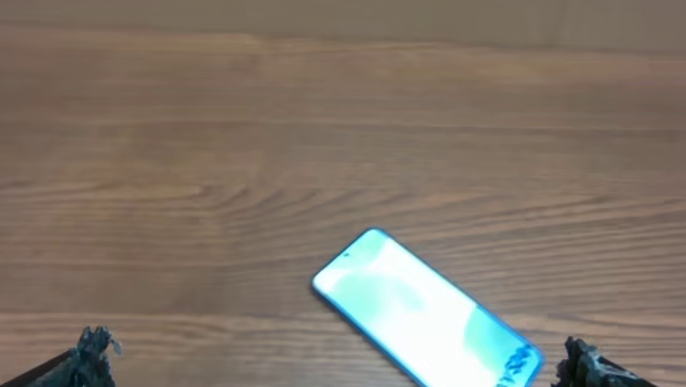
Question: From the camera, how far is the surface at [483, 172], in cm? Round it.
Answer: 45

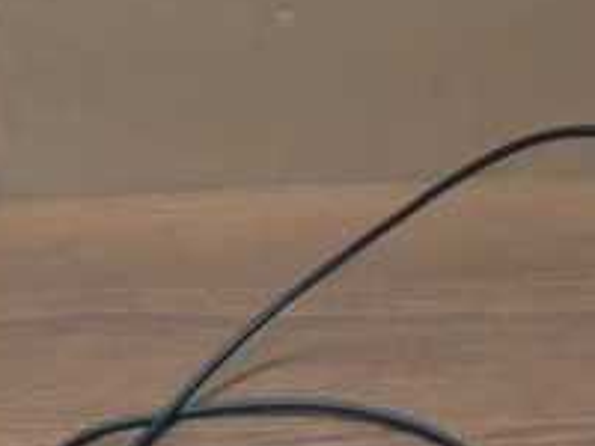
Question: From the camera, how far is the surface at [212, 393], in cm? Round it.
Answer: 43

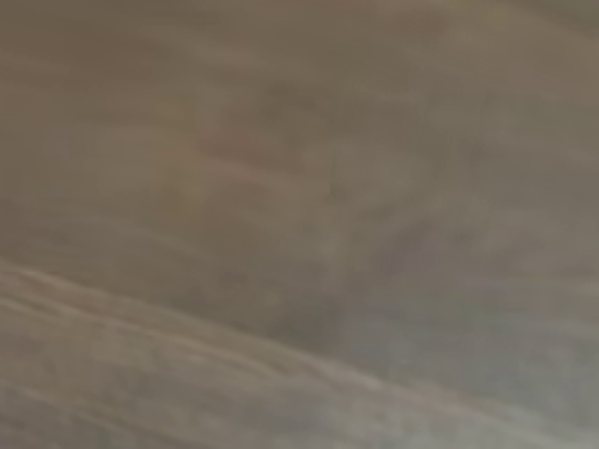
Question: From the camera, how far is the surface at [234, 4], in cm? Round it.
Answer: 71

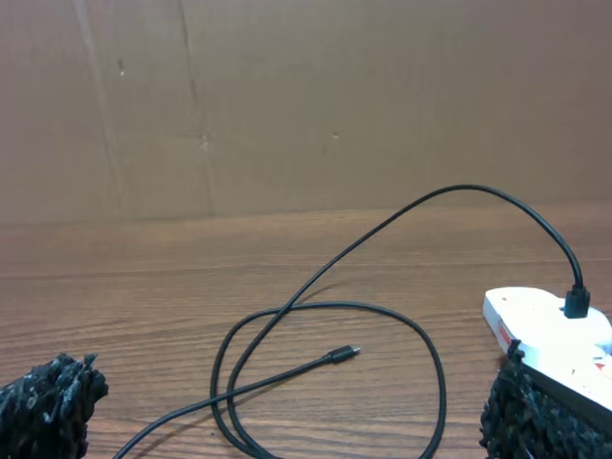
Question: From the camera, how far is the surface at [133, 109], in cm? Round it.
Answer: 59

